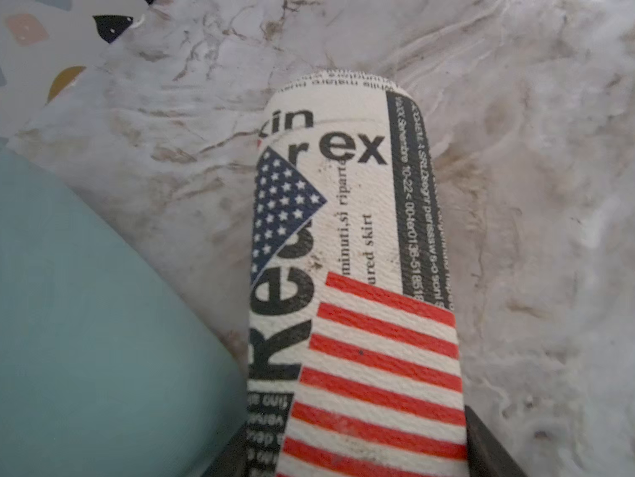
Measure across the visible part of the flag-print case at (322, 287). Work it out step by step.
True span ~ 5.4 cm
Opposite edges: (250, 287), (449, 287)
Apparent span = 449 - 250 = 199 px
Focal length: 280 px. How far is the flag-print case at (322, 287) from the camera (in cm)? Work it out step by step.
Distance from the camera = focal length * true span / apparent span = 280 * 5.4 / 199 = 7.6 cm
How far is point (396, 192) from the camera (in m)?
0.085
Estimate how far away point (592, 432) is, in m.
0.091
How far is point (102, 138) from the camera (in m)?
0.153
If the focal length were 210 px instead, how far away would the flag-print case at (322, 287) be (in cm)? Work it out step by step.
Distance from the camera = focal length * true span / apparent span = 210 * 5.4 / 199 = 5.7 cm
